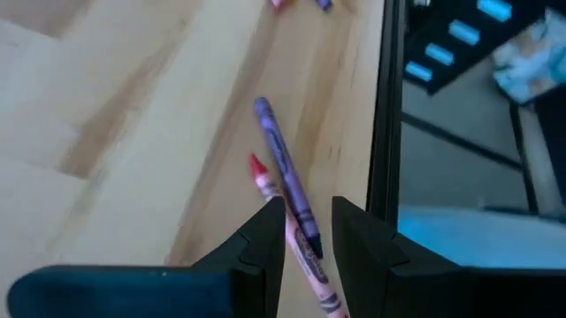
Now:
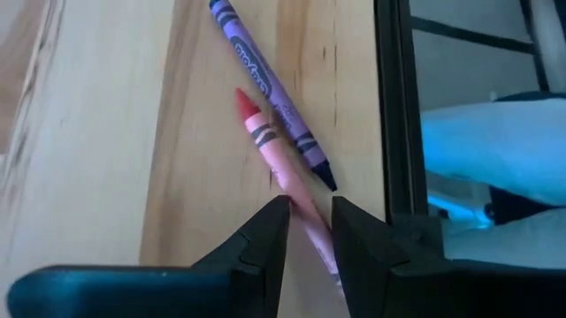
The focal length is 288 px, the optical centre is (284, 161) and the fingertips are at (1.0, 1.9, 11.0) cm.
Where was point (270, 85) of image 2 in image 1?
[287, 167]
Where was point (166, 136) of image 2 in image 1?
[201, 190]
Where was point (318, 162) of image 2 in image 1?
[312, 233]
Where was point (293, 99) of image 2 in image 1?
[301, 181]
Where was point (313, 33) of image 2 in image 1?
[325, 133]
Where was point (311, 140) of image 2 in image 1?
[310, 215]
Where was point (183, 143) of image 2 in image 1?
[212, 198]
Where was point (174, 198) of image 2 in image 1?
[196, 240]
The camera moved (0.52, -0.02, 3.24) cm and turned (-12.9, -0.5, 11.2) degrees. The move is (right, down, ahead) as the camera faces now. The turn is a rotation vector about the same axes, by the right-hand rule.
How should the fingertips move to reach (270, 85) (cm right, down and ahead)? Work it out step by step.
Match in image 1: (287, 167)
Lens distortion: small
With the camera's turn undone = (287, 167) rotated by (12.9, 0.5, -11.2) degrees = (284, 101)
Shift in y = 101 - 85 = 16 px
Pixels from centre = 101 - 161 = -60 px
Depth = (focal length * move down - pixels from centre * move ahead) / shift = (288 * (-0.02) - (-60) * 3.24) / 16 = (-5.76 - (-194.4)) / 16 = 188.64 / 16 = 11.8 cm
Right of the camera = (x - centre x) * depth / focal length = (270 - 284) * 11.8 / 288 = -0.6 cm
Down from the camera = (y - centre y) * depth / focal length = (85 - 161) * 11.8 / 288 = -3.1 cm
Offset = (right, down, depth) - fingertips = (-0.6, -3.1, 11.8) - (1.0, 1.9, 11.0) = (-1.6, -5.0, 0.8) cm
Between the fingers? no
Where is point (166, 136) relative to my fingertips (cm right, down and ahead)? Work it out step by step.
Match in image 1: (201, 190)
Lens distortion: small
With the camera's turn undone = (201, 190) rotated by (12.9, 0.5, -11.2) degrees = (205, 141)
Shift in x = 205 - 166 = 39 px
Pixels from centre = 205 - 284 = -79 px
Depth = (focal length * move right - pixels from centre * move ahead) / shift = (288 * 0.52 - (-79) * 3.24) / 39 = (149.76 - (-255.96)) / 39 = 405.72 / 39 = 10.4 cm
Right of the camera = (x - centre x) * depth / focal length = (166 - 284) * 10.4 / 288 = -4.3 cm
Down from the camera = (y - centre y) * depth / focal length = (136 - 161) * 10.4 / 288 = -0.9 cm
Offset = (right, down, depth) - fingertips = (-4.3, -0.9, 10.4) - (1.0, 1.9, 11.0) = (-5.3, -2.8, -0.6) cm
Between the fingers? no
